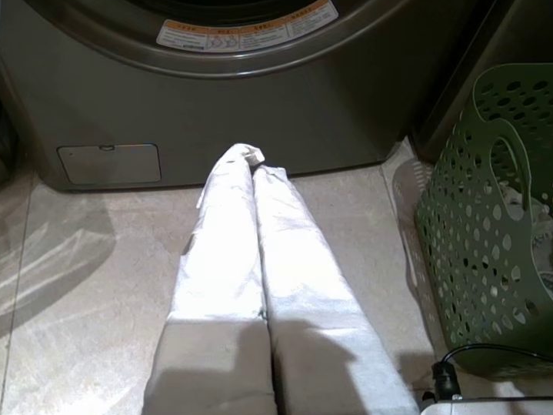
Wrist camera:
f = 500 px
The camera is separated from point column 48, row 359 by 28.9 in.
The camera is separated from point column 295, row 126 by 32.2 in.
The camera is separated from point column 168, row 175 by 34.1 in.
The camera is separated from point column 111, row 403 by 28.2 in.
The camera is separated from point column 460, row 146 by 27.7 in.
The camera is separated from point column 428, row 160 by 39.2 in.
